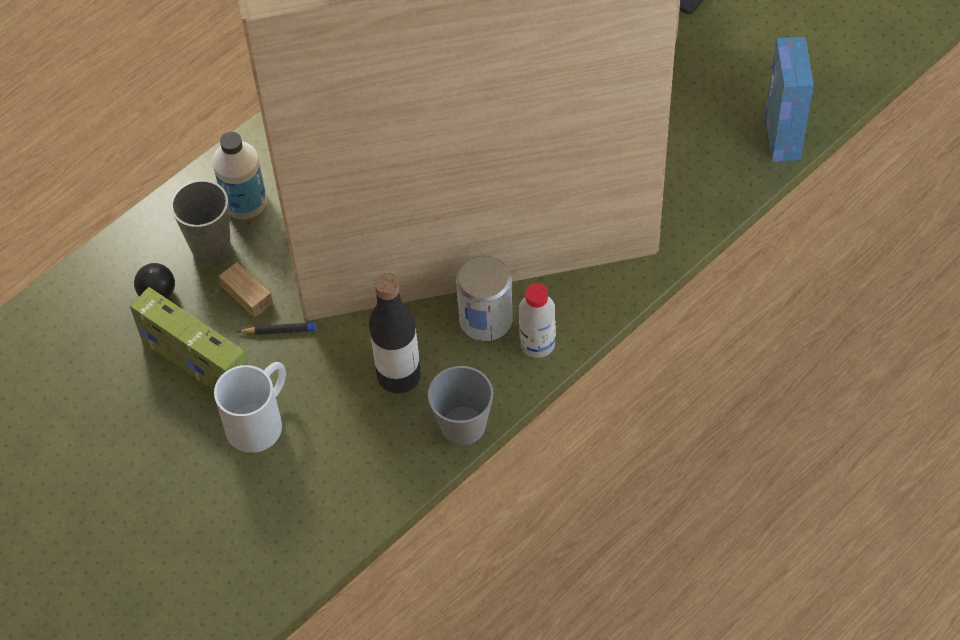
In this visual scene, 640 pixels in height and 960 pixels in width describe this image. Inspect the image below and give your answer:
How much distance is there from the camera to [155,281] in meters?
2.723

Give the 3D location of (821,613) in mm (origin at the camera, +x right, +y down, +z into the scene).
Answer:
(590, 507, 3407)

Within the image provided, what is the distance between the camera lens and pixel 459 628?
341.4 centimetres

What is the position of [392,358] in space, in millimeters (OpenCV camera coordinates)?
(-115, 51, 2597)

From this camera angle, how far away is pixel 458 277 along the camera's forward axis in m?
2.642

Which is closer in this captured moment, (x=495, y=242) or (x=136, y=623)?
(x=136, y=623)

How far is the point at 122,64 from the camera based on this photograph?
410.1cm

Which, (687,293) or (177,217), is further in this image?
(687,293)

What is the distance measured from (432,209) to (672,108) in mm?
512

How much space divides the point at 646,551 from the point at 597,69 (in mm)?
1300

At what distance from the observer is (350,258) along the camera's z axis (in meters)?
2.636

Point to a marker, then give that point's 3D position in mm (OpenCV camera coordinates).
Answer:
(280, 328), at (-276, 12, 2725)

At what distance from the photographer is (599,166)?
2576 millimetres

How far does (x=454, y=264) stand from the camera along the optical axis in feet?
8.858

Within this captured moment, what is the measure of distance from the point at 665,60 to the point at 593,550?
50.82 inches

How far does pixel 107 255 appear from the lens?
281.2 centimetres

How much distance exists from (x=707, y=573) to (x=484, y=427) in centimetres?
97.0
